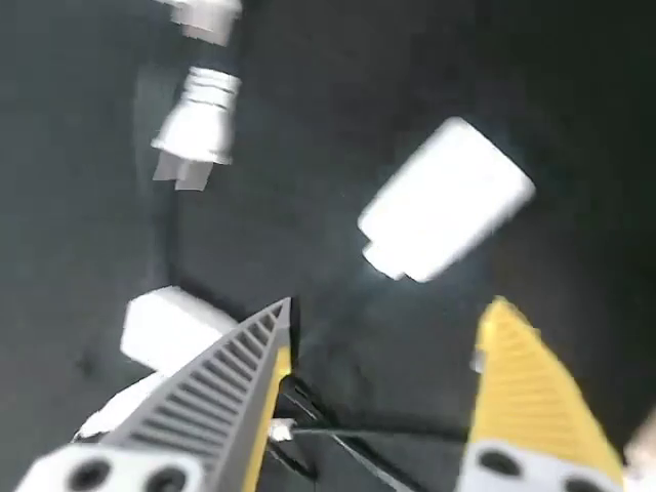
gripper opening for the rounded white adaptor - 39 millimetres.
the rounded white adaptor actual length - 62 millimetres.
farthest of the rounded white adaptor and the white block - The white block.
